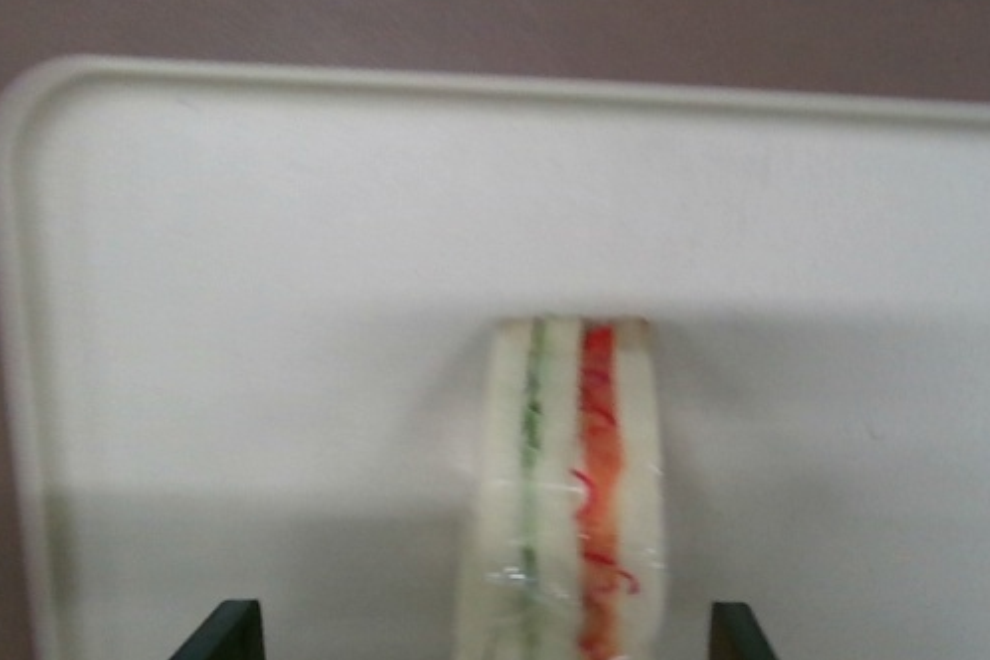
Does the end effector need a leftward or rightward shift to align with the smooth cream tray at 207,277? Use a full sentence. For alignment with the smooth cream tray at 207,277, the direction of travel is left.
Self-check: in my camera frame, up or down to aim at the smooth cream tray at 207,277? Use a full sentence. To be aimed dead at the smooth cream tray at 207,277, I should move in my camera view up.
In this picture, how far from the camera is the smooth cream tray at 207,277? Use a full sentence. The camera's distance to the smooth cream tray at 207,277 comes out to 24.4 cm.
